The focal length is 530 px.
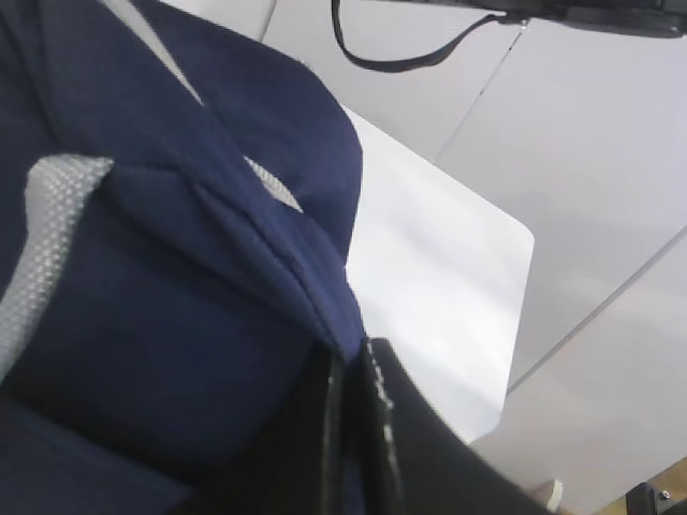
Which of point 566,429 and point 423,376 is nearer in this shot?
point 423,376

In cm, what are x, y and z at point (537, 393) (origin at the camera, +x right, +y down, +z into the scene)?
(38.4, 30.4, 105.7)

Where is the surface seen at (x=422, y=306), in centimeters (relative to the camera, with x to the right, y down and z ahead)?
(7.4, 6.2, 50.0)

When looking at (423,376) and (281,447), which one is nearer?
(281,447)

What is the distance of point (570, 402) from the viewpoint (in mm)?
1046

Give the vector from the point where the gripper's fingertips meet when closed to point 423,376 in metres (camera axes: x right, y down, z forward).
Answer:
(0.062, 0.076, 0.315)

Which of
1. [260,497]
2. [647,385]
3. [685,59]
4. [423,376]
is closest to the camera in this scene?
[260,497]

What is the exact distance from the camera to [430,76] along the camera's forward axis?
0.76m

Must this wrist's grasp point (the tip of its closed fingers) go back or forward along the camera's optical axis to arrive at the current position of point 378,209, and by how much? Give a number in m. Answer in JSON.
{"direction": "forward", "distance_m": 0.470}

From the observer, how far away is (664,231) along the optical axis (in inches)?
31.16

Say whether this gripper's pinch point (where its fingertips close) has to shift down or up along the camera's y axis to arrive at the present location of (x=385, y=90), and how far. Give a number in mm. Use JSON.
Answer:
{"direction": "up", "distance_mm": 260}

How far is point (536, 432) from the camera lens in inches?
44.29

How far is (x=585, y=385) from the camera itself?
100.9 cm

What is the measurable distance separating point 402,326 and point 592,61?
0.46 metres

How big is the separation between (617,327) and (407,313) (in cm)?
60.7

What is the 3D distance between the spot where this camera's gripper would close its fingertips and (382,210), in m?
0.48

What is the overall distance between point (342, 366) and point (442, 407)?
1.131ft

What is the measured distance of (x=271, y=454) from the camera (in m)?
0.07

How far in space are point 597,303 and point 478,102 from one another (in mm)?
407

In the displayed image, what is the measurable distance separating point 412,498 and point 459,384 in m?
0.41

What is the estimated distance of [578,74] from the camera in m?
0.70

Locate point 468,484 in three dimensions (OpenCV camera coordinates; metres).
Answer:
(0.016, 0.030, 0.067)

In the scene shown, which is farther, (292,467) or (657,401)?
(657,401)

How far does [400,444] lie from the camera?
77mm

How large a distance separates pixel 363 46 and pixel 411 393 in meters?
0.76

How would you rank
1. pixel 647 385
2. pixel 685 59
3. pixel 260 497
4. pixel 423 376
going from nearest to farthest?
pixel 260 497
pixel 423 376
pixel 685 59
pixel 647 385

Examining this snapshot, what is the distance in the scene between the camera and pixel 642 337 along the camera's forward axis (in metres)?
0.92
